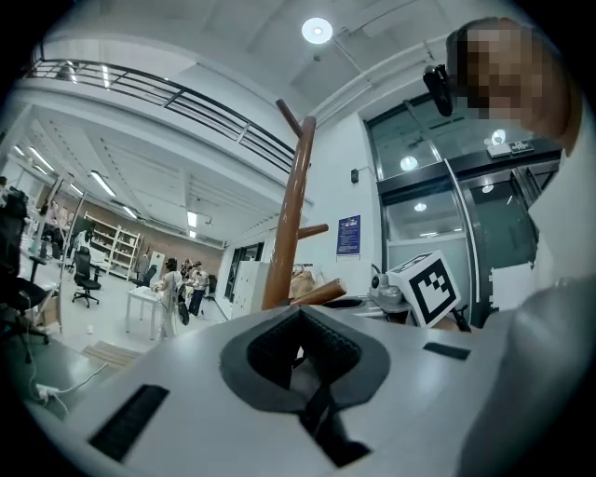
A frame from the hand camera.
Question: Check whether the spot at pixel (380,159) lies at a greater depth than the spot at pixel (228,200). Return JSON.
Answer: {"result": false}

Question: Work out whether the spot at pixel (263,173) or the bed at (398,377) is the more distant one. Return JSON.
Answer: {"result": null}

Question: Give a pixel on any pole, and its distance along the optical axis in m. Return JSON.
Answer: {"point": [284, 224], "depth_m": 0.20}

